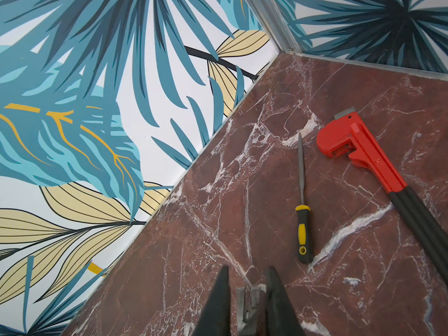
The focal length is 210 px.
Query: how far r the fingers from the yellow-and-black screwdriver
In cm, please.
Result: 17.8 centimeters
